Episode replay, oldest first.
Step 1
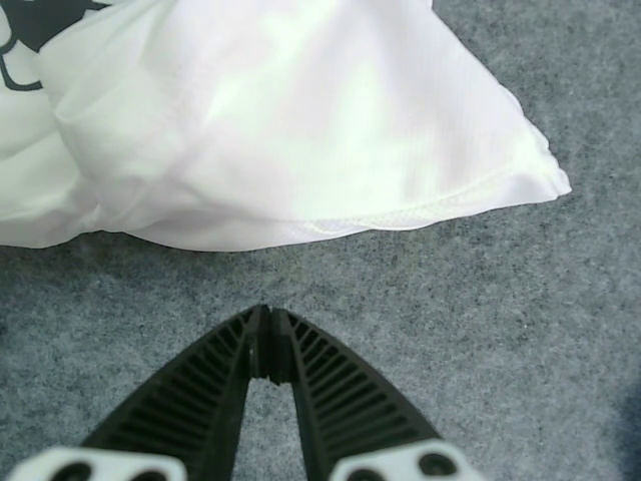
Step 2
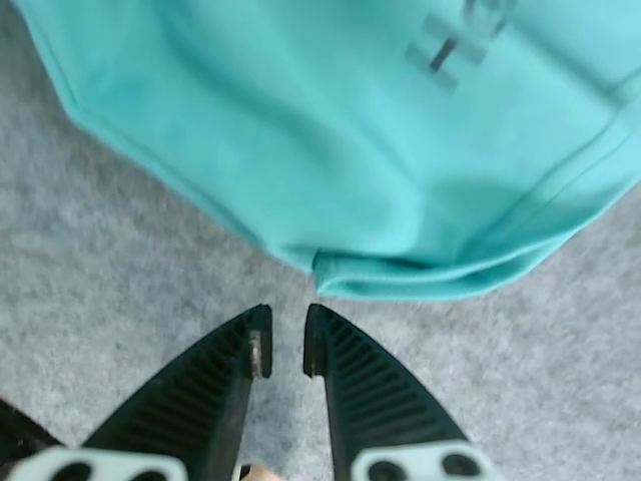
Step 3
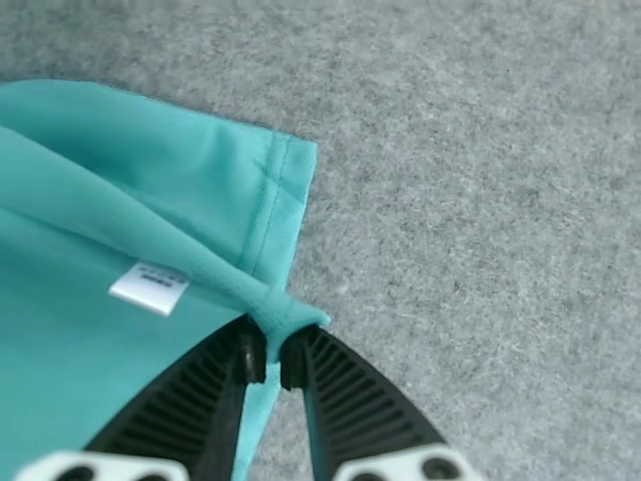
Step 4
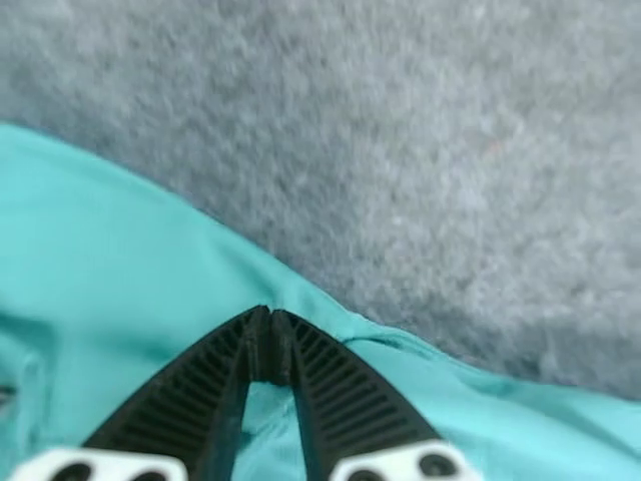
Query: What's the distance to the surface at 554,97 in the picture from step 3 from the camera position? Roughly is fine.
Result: Roughly 21 cm
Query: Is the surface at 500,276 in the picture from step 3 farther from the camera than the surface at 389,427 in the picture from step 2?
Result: Yep
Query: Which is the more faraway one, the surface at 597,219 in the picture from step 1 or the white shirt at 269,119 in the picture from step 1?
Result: The surface at 597,219 in the picture from step 1
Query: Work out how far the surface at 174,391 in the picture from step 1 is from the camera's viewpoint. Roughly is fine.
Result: Roughly 9 cm
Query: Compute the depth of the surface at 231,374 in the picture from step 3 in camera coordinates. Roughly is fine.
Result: Roughly 10 cm
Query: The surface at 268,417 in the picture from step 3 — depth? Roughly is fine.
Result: Roughly 16 cm
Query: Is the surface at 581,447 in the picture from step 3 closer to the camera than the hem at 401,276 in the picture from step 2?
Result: Nope
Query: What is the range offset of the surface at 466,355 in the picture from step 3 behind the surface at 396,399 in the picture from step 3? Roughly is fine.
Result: Roughly 9 cm
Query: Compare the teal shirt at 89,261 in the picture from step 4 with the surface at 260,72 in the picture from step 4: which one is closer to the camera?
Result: The teal shirt at 89,261 in the picture from step 4
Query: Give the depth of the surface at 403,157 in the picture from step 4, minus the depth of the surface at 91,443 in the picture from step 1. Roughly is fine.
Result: 7 cm
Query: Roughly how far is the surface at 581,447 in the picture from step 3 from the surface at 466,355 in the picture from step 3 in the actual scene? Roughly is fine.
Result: Roughly 6 cm
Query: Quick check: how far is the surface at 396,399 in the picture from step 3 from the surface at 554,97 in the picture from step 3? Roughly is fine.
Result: Roughly 17 cm
